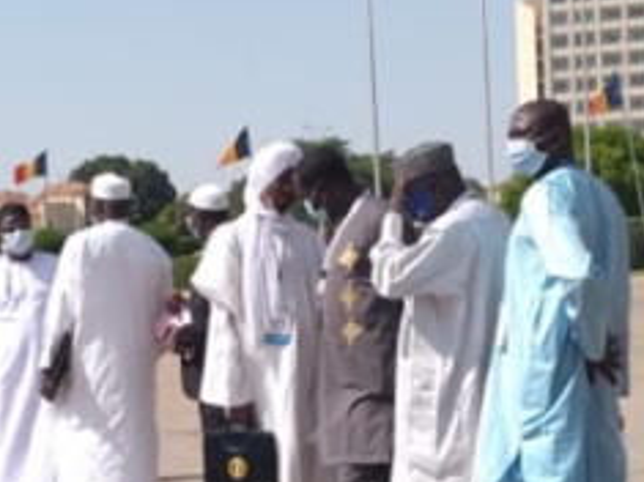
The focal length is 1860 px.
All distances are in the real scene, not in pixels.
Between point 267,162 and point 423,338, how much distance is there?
63.7 inches

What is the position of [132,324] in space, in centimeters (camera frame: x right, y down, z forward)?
(-91, 40, 889)

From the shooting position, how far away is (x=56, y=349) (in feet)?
28.8

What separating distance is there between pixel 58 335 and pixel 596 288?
140 inches

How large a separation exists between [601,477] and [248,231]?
8.03 ft

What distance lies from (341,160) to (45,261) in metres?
3.72

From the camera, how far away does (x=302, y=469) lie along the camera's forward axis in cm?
779

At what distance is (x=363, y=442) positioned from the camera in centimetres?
697

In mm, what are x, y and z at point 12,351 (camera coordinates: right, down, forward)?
(-1716, 612, 10208)

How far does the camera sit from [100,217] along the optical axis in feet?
29.4

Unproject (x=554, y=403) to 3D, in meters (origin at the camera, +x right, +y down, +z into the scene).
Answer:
(0.73, 0.52, 5.93)

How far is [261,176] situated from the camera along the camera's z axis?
7.92 metres

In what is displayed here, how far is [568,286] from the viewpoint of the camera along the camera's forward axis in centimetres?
588

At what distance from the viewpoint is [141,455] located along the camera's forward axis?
8.76m

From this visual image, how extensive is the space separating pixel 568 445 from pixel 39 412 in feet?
14.7

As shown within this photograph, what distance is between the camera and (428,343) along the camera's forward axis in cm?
658

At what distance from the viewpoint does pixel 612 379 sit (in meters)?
6.11
